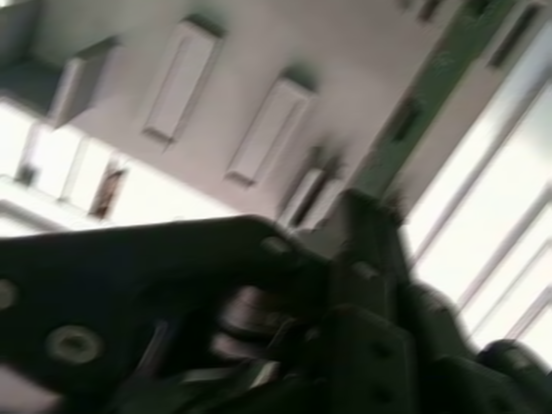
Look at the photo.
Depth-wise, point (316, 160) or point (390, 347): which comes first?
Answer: point (390, 347)
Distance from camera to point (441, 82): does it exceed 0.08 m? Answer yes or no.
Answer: yes
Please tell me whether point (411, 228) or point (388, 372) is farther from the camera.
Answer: point (411, 228)
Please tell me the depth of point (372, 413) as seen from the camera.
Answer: approximately 0.077 m
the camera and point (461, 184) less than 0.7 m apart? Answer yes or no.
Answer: yes
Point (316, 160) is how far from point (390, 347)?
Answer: approximately 0.192 m
